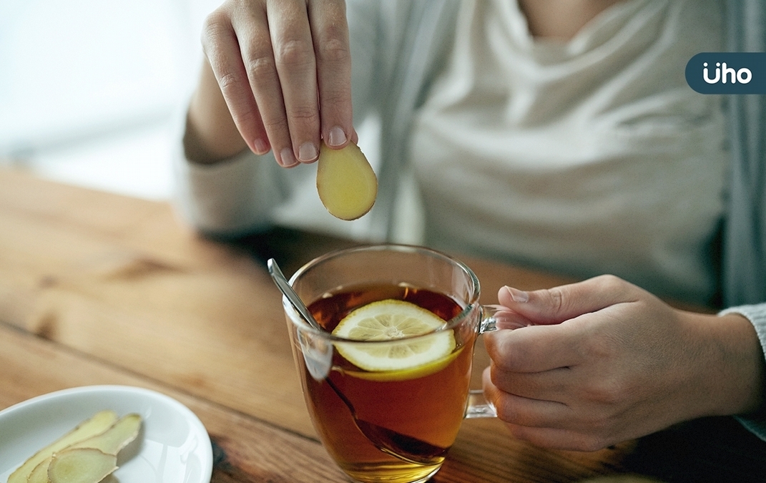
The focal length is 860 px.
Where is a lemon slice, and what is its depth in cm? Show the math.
Location: (394, 330)
Opposite edges: (332, 331), (453, 348)
Size in the image = √((453 − 332)² + (348 − 331)²) = 122 px
True size ≈ 5.5 cm
Depth = focal length × true size / size in the image = 860 × 5.5 / 122 = 38.8 cm
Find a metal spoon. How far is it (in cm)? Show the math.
Location: (366, 427)
Opposite edges: (267, 263), (420, 464)
Size in the image = √((420 − 267)² + (464 − 263)²) = 253 px
True size ≈ 11.8 cm
Depth = focal length × true size / size in the image = 860 × 11.8 / 253 = 40.1 cm
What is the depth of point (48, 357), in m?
0.525
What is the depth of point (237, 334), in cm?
54.5
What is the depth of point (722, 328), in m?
0.462
